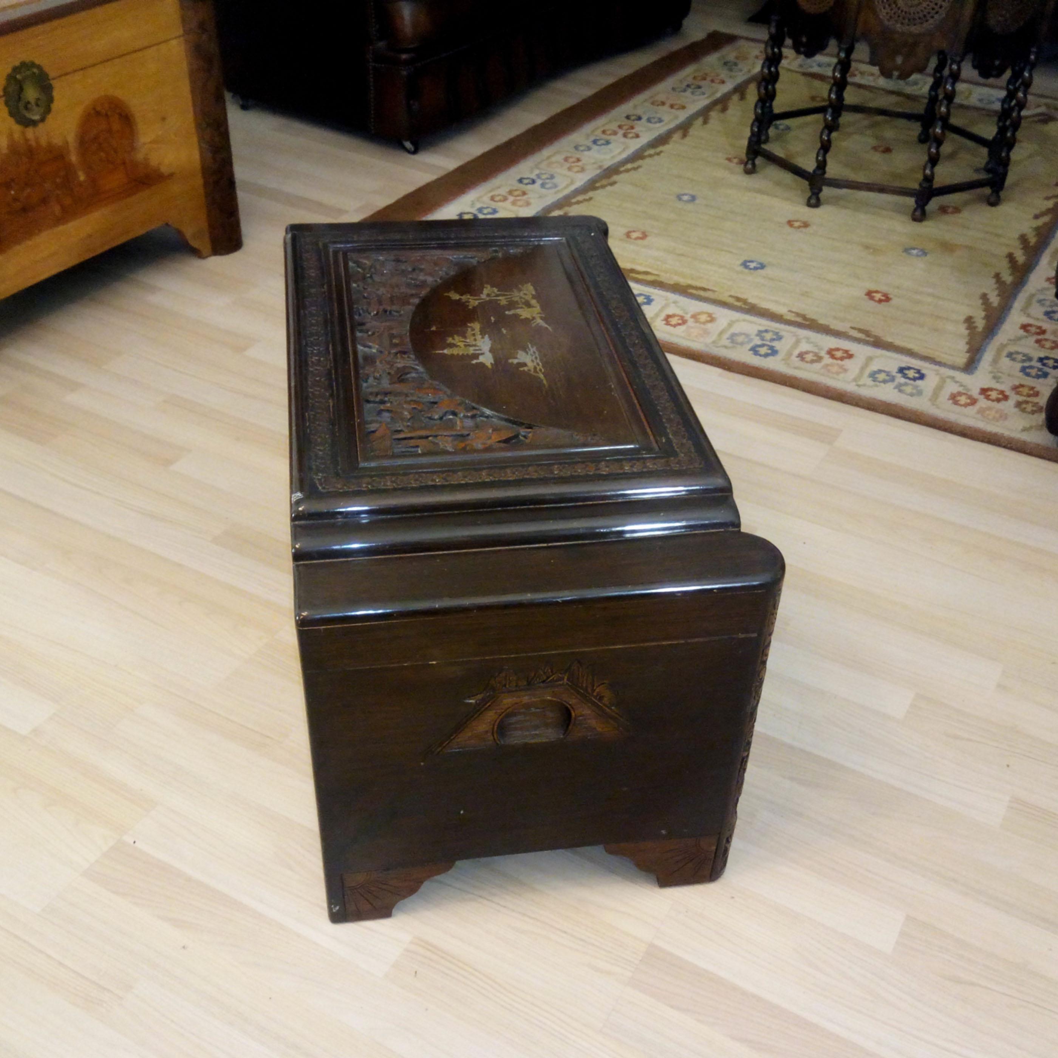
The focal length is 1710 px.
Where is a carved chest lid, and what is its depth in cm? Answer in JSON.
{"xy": [480, 392], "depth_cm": 190.0}
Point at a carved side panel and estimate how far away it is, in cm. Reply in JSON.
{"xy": [537, 710], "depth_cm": 176.9}
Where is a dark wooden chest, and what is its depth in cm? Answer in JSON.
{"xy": [509, 561], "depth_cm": 171.2}
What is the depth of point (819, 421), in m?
2.755
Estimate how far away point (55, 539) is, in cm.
240.6
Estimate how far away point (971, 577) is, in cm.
240.1
